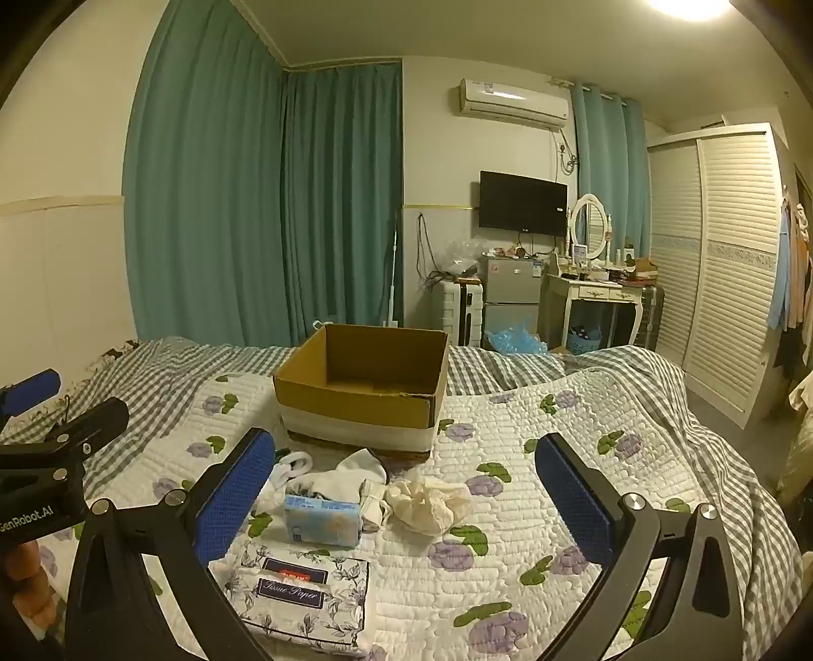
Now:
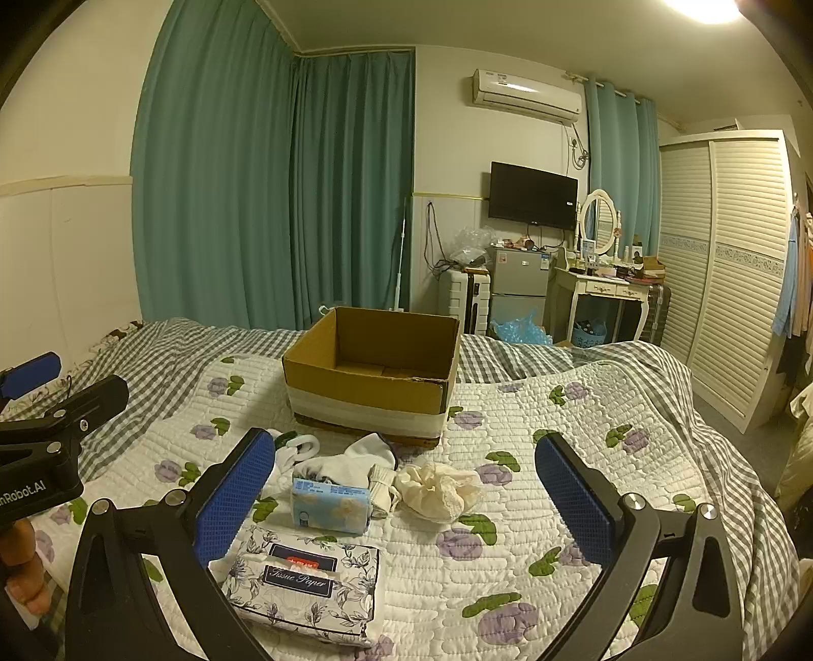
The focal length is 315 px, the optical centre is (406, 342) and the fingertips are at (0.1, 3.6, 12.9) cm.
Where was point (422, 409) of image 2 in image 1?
[411, 424]
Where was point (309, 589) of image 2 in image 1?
[301, 600]
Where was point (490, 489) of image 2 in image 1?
[481, 501]
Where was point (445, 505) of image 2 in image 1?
[435, 518]
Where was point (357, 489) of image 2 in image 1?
[347, 504]
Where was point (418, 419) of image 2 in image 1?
[407, 433]
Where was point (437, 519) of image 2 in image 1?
[427, 531]
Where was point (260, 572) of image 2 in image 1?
[254, 585]
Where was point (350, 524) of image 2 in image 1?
[342, 538]
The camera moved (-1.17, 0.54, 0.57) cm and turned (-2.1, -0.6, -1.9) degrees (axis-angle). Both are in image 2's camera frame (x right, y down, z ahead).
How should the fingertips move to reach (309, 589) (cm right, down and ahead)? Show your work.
In image 1: (301, 600)
Lens distortion: too large to triangulate
Estimated depth ~ 15.9 cm
Right of the camera ~ -6.7 cm
Down from the camera ~ 17.0 cm
Offset = (right, down, depth) - fingertips = (-6.7, 17.0, 15.9) - (0.1, 3.6, 12.9) = (-6.8, 13.4, 3.0) cm
Would the fingertips close on that exact spot? no
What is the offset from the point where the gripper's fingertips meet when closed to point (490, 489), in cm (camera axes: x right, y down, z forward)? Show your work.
In image 1: (481, 501)
Lens distortion: too large to triangulate
Estimated depth ~ 31.6 cm
Right of the camera ~ 9.5 cm
Down from the camera ~ 16.5 cm
Offset = (right, down, depth) - fingertips = (9.5, 16.5, 31.6) - (0.1, 3.6, 12.9) = (9.4, 12.9, 18.7) cm
Would the fingertips close on that exact spot? no
